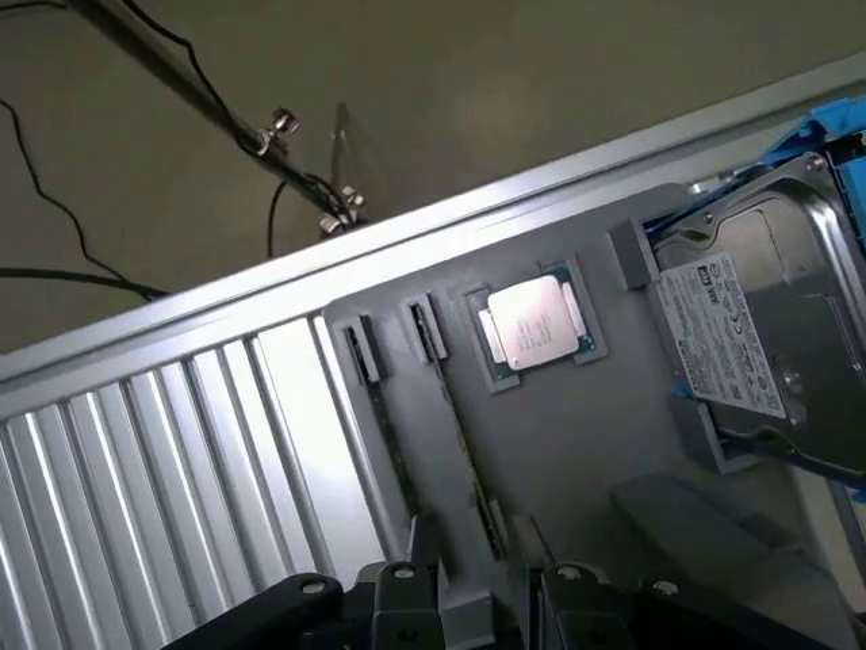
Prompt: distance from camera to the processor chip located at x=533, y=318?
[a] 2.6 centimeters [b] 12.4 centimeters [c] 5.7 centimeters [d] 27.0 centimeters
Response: [d]

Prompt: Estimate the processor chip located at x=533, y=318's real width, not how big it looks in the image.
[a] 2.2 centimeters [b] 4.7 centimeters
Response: [b]

